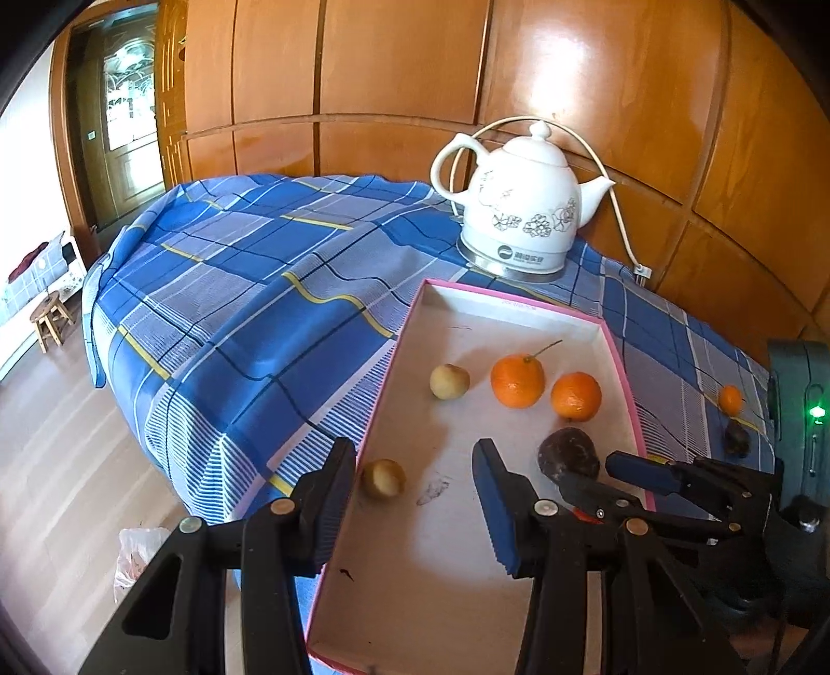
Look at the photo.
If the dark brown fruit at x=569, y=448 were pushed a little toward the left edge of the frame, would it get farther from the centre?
No

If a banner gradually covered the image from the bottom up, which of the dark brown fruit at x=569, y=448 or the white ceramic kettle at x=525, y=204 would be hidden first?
The dark brown fruit

